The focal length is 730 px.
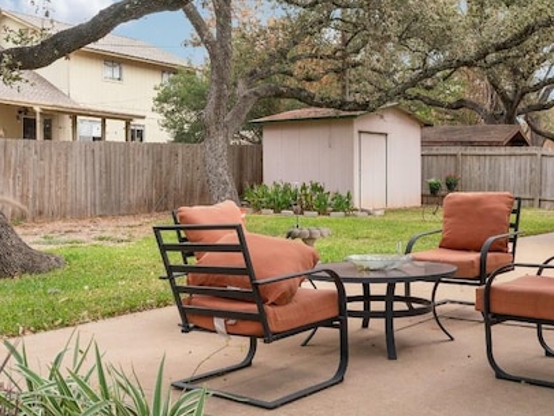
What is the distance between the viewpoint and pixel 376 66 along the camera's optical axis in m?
17.6

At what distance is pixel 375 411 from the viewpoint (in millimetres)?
3512

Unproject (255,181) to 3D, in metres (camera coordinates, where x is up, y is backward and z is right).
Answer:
(0.73, -19.95, -0.60)

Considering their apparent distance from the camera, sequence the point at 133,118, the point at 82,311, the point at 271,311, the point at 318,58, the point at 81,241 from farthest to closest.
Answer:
1. the point at 133,118
2. the point at 318,58
3. the point at 81,241
4. the point at 82,311
5. the point at 271,311

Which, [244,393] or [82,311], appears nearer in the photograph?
[244,393]

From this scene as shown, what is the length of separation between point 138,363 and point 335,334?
1.52 meters

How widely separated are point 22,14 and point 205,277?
2071cm

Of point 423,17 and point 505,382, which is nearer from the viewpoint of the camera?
point 505,382

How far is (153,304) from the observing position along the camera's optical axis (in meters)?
6.29

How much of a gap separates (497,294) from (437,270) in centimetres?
76

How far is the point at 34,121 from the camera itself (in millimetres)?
21435

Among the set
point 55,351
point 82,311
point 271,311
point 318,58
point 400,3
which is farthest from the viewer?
point 318,58

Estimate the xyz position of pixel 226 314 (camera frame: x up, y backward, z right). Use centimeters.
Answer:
(-54, -374, -26)

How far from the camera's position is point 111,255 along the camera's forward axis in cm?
930

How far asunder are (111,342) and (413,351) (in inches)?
78.7

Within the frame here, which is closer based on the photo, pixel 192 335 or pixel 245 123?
pixel 192 335

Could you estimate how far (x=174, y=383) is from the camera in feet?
12.8

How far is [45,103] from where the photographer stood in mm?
19269

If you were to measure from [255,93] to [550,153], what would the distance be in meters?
8.10

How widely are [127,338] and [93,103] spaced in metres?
19.3

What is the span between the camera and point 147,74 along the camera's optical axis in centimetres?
2530

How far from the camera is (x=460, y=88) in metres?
26.9

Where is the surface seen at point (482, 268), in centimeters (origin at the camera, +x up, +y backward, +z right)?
(-45, -540, 152)
